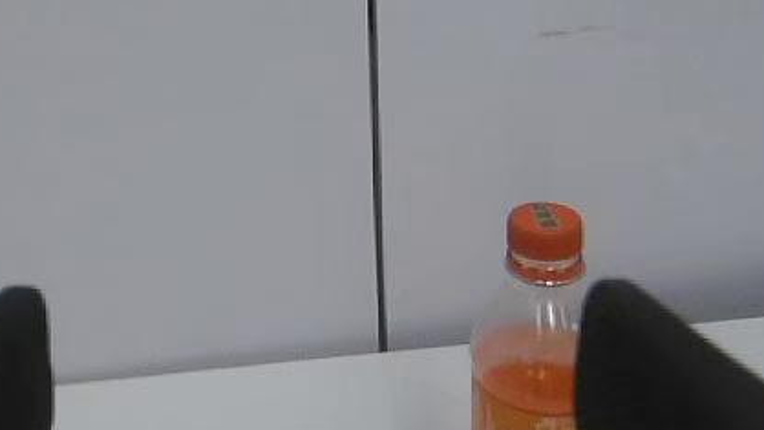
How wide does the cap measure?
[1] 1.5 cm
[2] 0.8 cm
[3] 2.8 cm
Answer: 3
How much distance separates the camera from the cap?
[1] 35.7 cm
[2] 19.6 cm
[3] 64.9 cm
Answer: 1
